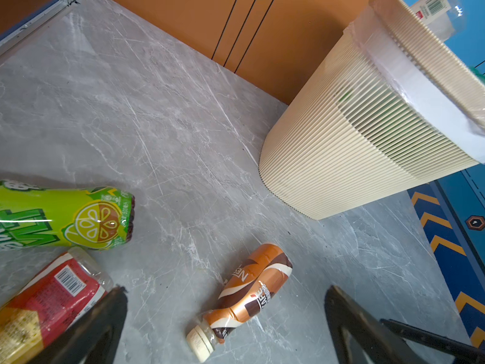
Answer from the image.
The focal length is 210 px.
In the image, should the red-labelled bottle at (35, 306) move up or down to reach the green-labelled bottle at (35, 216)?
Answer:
up
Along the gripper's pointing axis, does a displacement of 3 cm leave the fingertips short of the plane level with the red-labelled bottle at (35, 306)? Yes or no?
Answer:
yes
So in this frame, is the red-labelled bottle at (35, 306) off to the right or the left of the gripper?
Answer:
left
